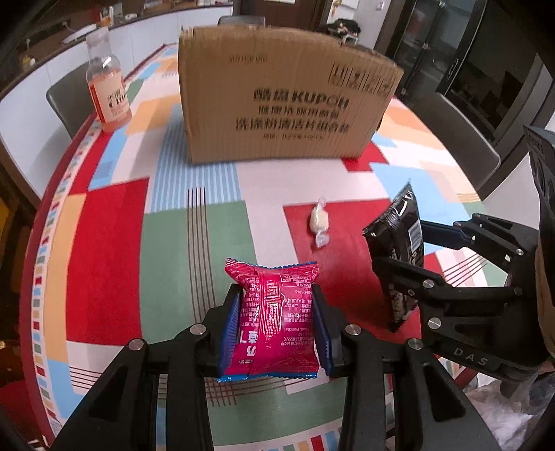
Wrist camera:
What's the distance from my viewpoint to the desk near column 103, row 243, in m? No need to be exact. Roughly 0.17 metres.
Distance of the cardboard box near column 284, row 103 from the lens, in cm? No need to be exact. Roughly 18 centimetres.
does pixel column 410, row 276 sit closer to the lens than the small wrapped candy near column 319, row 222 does Yes.
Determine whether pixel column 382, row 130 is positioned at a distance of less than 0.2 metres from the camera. No.
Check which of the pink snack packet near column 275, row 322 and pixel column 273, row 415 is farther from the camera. Pixel column 273, row 415.
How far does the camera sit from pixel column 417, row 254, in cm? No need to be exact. Roughly 14 centimetres.
